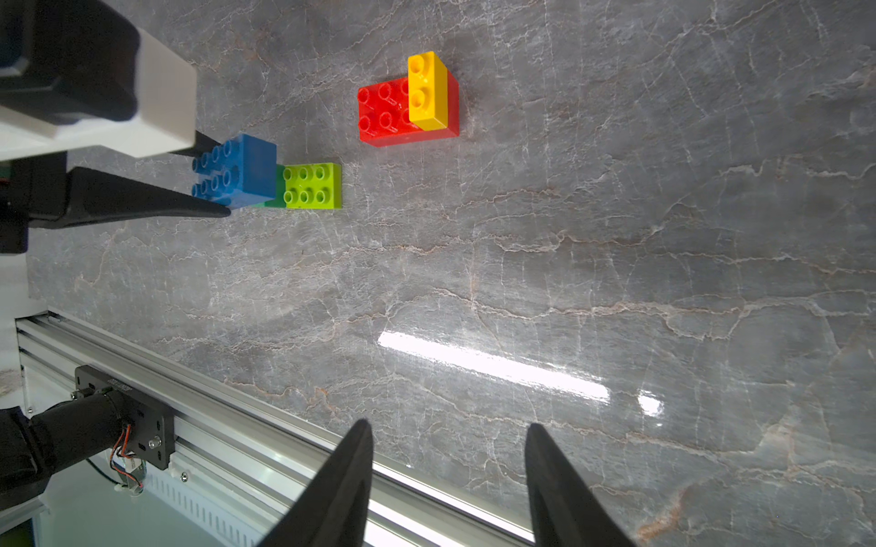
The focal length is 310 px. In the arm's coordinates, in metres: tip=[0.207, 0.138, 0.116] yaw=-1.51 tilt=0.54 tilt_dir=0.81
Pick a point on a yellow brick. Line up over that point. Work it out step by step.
Yellow brick: pixel (427, 71)
Where the gripper would land: (511, 337)
Error right in the picture: about -0.041 m
Error up in the picture: about 0.140 m
Picture right, in the arm's axes = (cos(yaw), sin(yaw)) = (cos(-1.51), sin(-1.51)) = (0.061, -0.998)
Picture up, in the arm's axes = (-sin(yaw), cos(yaw)) = (0.998, 0.061)
Move = error right * picture right + error up * picture up = -0.041 * (0.061, -0.998) + 0.140 * (0.998, 0.061) = (0.137, 0.049) m
Goal = tip + move = (0.207, 0.138) + (0.137, 0.049) = (0.344, 0.187) m
Distance to move = sqrt(0.137^2 + 0.049^2) = 0.145 m
Already lined up (within 0.02 m)? 0.145 >= 0.02, so no
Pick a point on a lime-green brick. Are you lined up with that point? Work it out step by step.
Lime-green brick: pixel (311, 181)
Where the gripper would land: (511, 337)
Error right in the picture: about -0.150 m
Error up in the picture: about 0.097 m
Picture right, in the arm's axes = (cos(yaw), sin(yaw)) = (cos(-1.51), sin(-1.51)) = (0.061, -0.998)
Picture up, in the arm's axes = (-sin(yaw), cos(yaw)) = (0.998, 0.061)
Move = error right * picture right + error up * picture up = -0.150 * (0.061, -0.998) + 0.097 * (0.998, 0.061) = (0.088, 0.156) m
Goal = tip + move = (0.207, 0.138) + (0.088, 0.156) = (0.295, 0.294) m
Distance to move = sqrt(0.088^2 + 0.156^2) = 0.179 m
Lined up (within 0.02 m)? 0.179 >= 0.02, so no
